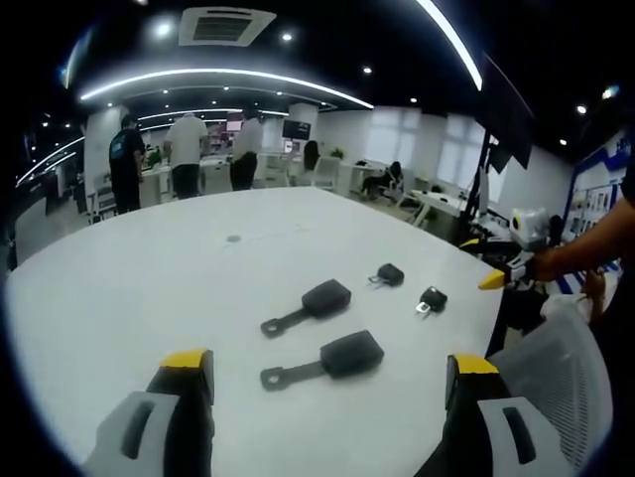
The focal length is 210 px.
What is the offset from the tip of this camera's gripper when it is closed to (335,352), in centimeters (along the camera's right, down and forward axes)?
(0.8, 6.0, 12.8)

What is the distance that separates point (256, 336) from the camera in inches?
10.76

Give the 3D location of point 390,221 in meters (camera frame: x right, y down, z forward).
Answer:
(0.287, -0.160, 0.908)

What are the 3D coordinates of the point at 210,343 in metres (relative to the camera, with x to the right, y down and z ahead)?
(-0.161, 0.120, 0.243)

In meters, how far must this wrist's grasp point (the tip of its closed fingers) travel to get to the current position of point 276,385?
0.15

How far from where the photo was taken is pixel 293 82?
4.05 meters

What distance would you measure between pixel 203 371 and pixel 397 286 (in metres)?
0.42

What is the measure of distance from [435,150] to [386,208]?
7.652ft

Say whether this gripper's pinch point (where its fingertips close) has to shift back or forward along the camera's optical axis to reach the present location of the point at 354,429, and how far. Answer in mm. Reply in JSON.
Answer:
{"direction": "forward", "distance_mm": 57}

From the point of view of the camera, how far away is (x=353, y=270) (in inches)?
18.78

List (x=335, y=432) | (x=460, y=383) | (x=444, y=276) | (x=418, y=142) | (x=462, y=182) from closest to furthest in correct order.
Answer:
1. (x=460, y=383)
2. (x=335, y=432)
3. (x=444, y=276)
4. (x=462, y=182)
5. (x=418, y=142)

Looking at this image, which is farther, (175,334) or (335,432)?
(175,334)

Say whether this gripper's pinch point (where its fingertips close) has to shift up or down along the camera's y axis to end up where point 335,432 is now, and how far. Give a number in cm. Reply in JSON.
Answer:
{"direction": "down", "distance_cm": 13.0}

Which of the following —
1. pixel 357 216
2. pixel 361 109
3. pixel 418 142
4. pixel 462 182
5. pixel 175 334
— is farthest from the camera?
pixel 361 109

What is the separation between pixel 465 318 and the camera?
36.3 cm

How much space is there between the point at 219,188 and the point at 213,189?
98mm

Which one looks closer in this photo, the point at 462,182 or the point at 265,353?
the point at 265,353

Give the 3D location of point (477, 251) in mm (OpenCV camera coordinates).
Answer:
(307, -10, 349)

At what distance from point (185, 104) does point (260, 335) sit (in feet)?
21.61

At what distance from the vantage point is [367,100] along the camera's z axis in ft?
15.57

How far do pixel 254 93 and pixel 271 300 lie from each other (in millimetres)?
6603

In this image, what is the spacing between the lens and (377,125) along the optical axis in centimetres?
510.1

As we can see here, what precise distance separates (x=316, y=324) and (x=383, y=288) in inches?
7.15

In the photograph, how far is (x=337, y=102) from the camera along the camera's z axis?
203.39 inches

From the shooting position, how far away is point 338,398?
0.21 metres

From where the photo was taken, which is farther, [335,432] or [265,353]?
[265,353]

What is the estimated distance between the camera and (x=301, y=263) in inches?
18.52
